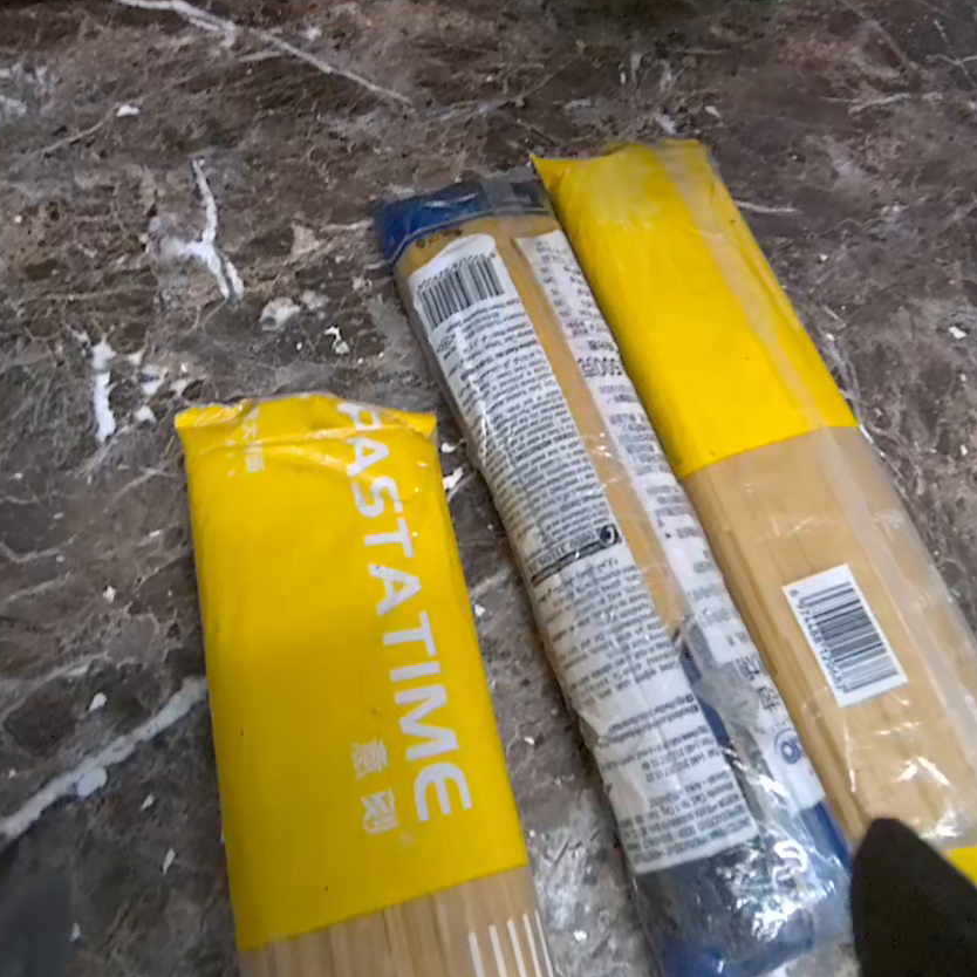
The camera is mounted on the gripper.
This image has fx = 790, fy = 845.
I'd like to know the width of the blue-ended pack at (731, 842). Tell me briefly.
Approximately 2.4 inches.

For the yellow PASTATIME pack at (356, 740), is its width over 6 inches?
Nope.

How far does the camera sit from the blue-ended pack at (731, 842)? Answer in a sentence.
It's about 8.5 inches away.

